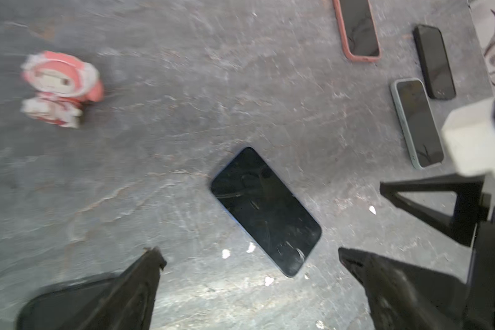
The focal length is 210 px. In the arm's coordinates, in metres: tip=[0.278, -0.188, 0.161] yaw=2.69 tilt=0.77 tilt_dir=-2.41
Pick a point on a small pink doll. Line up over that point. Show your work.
Small pink doll: pixel (62, 88)
Where the gripper would land: (212, 222)
Offset right in the image ≈ -0.141 m
Offset up in the image ≈ 0.115 m
Image right, in the arm's axes = (cos(yaw), sin(yaw)) = (cos(2.69), sin(2.69)) = (-0.900, 0.436)
Image up, in the arm's axes = (-sin(yaw), cos(yaw)) = (-0.436, -0.900)
Move = offset right × image right + offset up × image up = -0.141 × (-0.900, 0.436) + 0.115 × (-0.436, -0.900) = (0.077, -0.165) m
New position = tip + move = (0.278, -0.188) + (0.077, -0.165) = (0.355, -0.353) m
Length of the move = √(0.077² + (-0.165)²) = 0.182 m
Lined up already (within 0.02 m)? 0.182 ≥ 0.02, so no
